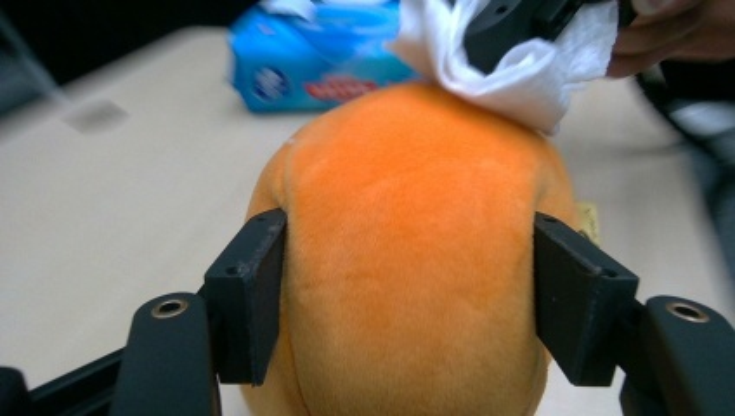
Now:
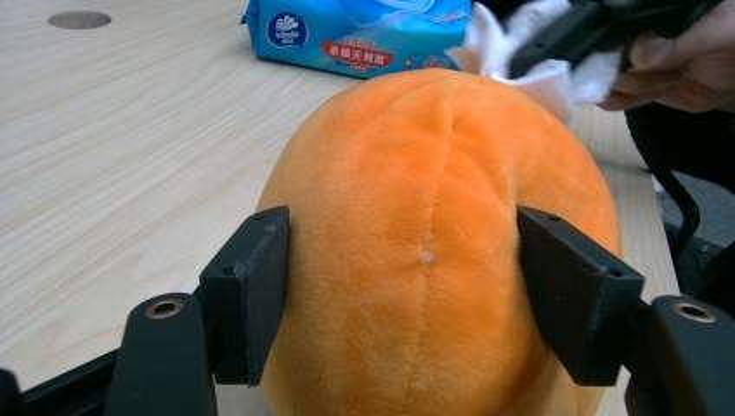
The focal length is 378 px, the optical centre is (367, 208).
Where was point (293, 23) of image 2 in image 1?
[274, 75]
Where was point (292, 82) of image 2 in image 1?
[284, 131]
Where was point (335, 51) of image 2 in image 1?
[320, 91]
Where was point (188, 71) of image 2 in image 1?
[188, 143]
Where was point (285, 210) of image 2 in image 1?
on the gripper
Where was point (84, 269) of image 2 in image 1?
hidden
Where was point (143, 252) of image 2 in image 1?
hidden
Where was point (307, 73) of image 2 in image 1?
[299, 118]
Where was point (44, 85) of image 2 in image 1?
[67, 187]
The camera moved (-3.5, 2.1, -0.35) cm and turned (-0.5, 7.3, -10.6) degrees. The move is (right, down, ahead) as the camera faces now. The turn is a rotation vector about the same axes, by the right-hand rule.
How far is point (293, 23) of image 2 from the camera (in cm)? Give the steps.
Same point in image 1: (274, 75)
Lens distortion: small
Without the rotation = (274, 75) rotated by (0.5, -7.3, 10.6) degrees = (249, 46)
Parallax in x = 249 - 293 = -44 px
Pixels from centre = 249 - 367 = -118 px
Depth = (focal length × move right - pixels from centre × move ahead) / parallax = (378 × (-3.5) - (-118) × (-0.35)) / (-44) = (-1323 - 41.3) / (-44) = -1364.3 / (-44) = 31.0 cm
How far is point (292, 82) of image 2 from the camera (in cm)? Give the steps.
Same point in image 1: (284, 131)
Lens distortion: small
Without the rotation = (284, 131) rotated by (0.5, -7.3, 10.6) degrees = (249, 106)
Parallax in x = 249 - 292 = -43 px
Pixels from centre = 249 - 367 = -118 px
Depth = (focal length × move right - pixels from centre × move ahead) / parallax = (378 × (-3.5) - (-118) × (-0.35)) / (-43) = (-1323 - 41.3) / (-43) = -1364.3 / (-43) = 31.7 cm
